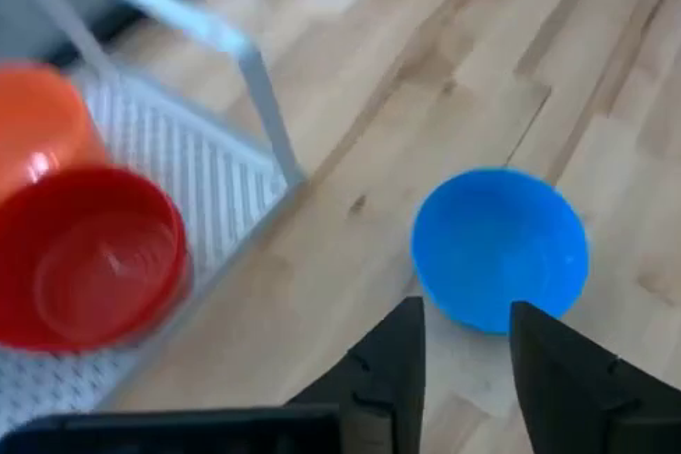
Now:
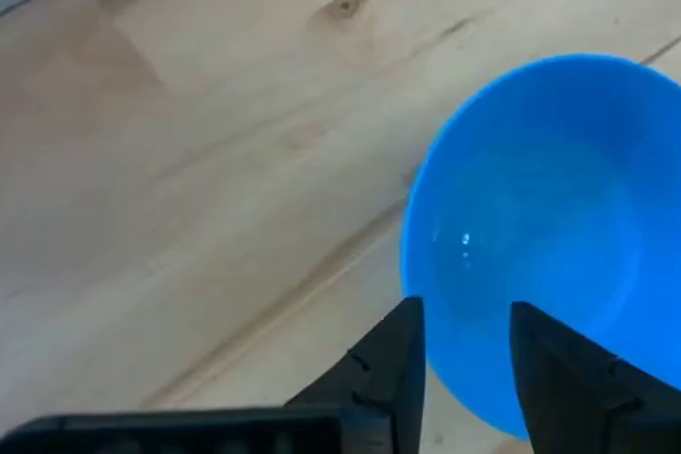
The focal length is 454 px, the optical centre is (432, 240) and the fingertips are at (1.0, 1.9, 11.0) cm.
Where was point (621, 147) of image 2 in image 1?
[508, 208]
